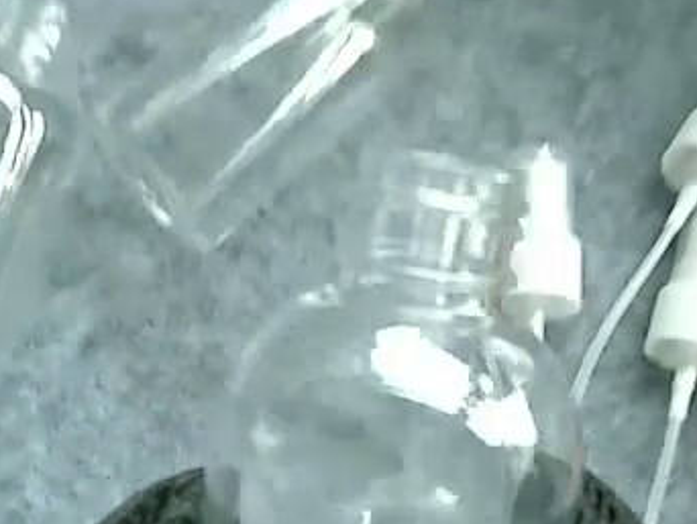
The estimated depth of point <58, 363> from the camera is 9.0 inches.
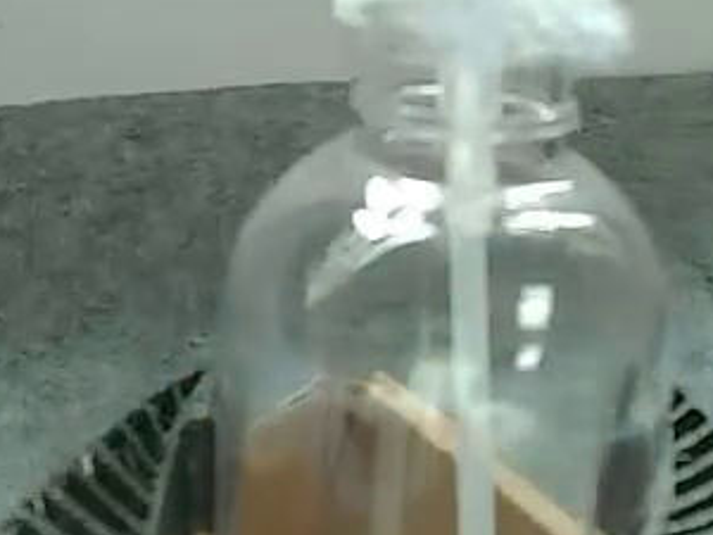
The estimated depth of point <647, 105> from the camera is 14.7 inches.
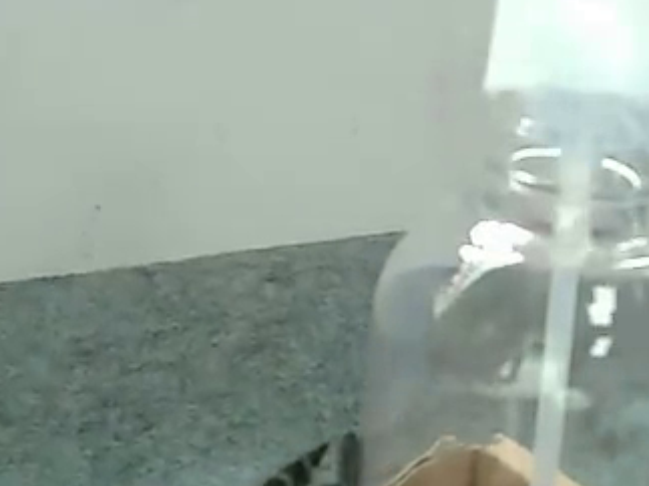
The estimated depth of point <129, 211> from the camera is 12.3 inches.
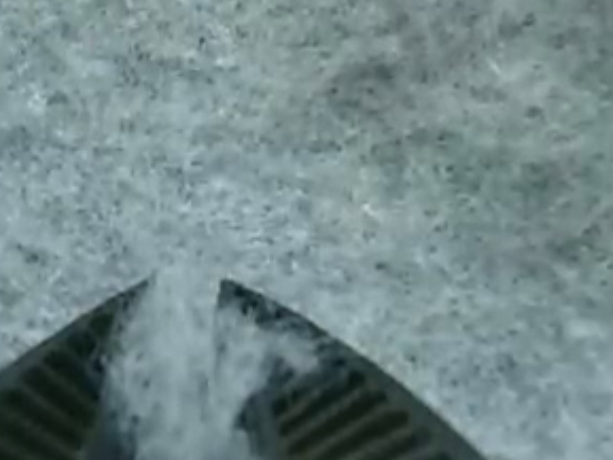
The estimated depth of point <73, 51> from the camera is 5.3 inches.
